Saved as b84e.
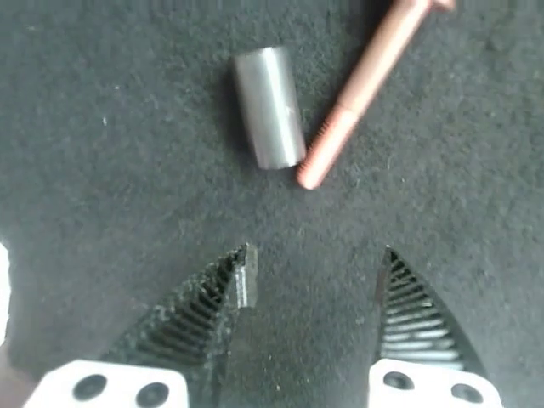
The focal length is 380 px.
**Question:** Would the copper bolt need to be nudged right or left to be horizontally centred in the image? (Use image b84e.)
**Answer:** Left.

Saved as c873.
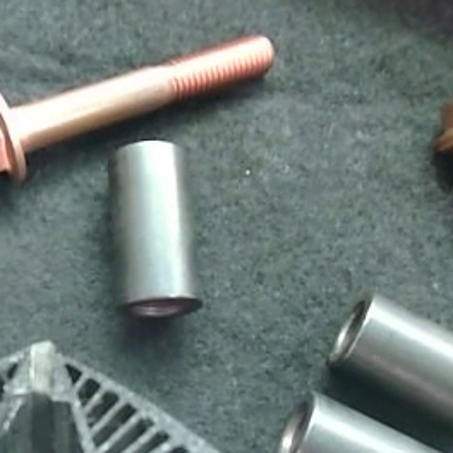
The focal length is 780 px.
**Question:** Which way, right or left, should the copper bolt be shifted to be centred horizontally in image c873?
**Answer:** Right.

